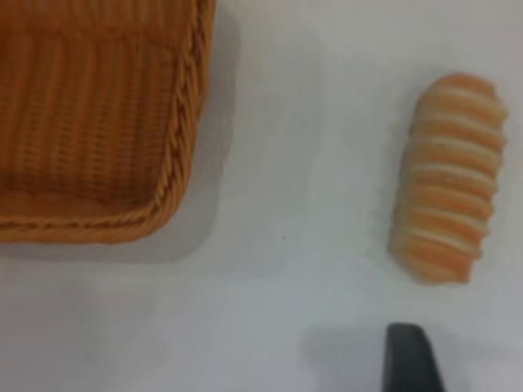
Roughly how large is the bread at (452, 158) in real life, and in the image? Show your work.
Real size ≈ 14.4 cm
Edges: (430, 283), (467, 75)
Size in pixels = √((467 - 430)² + (283 - 75)²) = 211 px
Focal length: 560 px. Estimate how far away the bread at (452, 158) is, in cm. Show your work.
Depth = focal length · real size / size in pixels = 560 · 14.4 / 211 = 38.2 cm
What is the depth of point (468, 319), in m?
0.375
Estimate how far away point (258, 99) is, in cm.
40.8
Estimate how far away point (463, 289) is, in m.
0.380
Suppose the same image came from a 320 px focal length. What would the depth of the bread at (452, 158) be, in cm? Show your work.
Depth = focal length · real size / size in pixels = 320 · 14.4 / 211 = 21.8 cm
